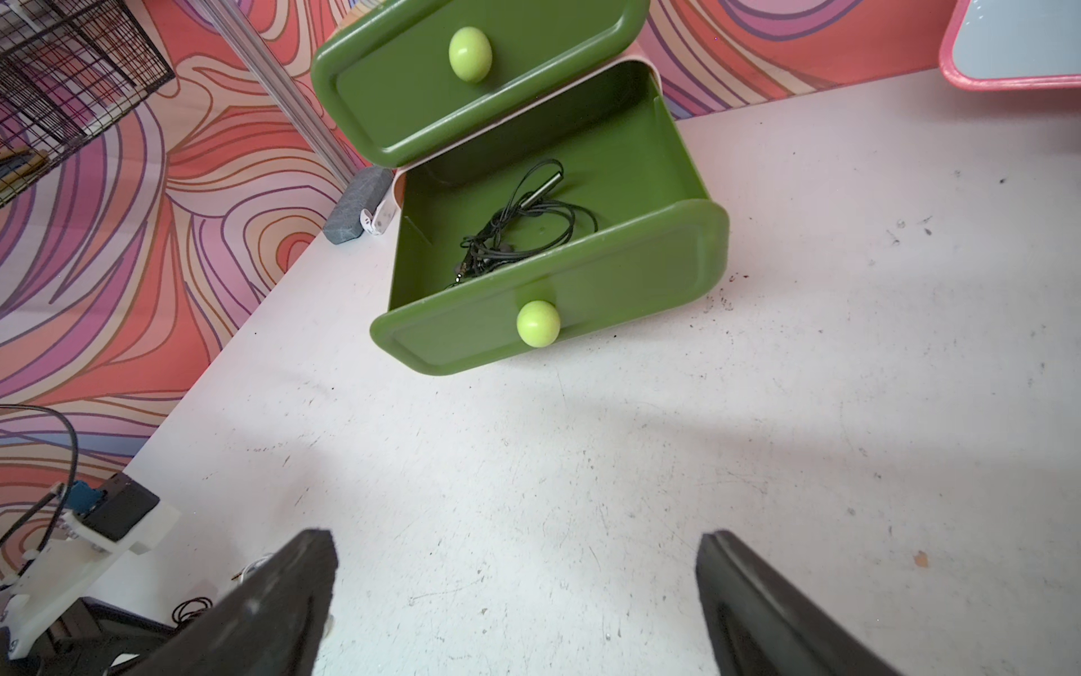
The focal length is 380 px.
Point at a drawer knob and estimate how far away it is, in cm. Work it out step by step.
Location: (538, 318)
Endpoints: (517, 323), (560, 323)
Span in pixels = 560 − 517 = 43 px
Physical span ≈ 2.4 cm
Distance = focal length × physical span / span in pixels = 380 × 2.4 / 43 = 21.2 cm
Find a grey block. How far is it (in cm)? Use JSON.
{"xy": [369, 186], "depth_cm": 66.9}
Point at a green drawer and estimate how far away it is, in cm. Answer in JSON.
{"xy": [628, 271], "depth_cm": 19.5}
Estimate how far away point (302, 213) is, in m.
0.739
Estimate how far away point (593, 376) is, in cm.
29.4
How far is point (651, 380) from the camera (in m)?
0.271
